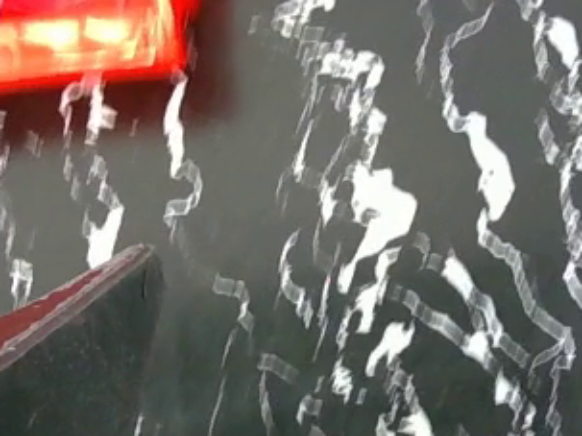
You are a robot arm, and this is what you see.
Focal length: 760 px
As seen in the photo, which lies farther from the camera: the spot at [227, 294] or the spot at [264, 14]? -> The spot at [264, 14]
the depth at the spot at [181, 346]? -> 32.5 cm
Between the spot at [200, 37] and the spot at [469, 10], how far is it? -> 14.2 cm
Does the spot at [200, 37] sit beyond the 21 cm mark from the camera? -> Yes
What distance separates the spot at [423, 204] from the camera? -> 33.6 cm
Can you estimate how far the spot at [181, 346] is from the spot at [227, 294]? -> 2.8 cm
